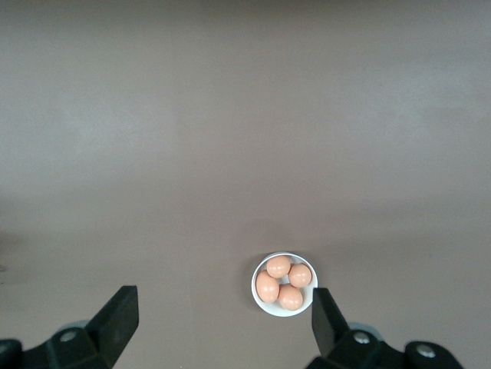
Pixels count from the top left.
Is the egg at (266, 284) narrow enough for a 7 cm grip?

yep

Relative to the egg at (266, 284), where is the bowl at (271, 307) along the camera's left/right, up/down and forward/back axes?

right: 1.0 cm; down: 4.5 cm; forward: 0.8 cm

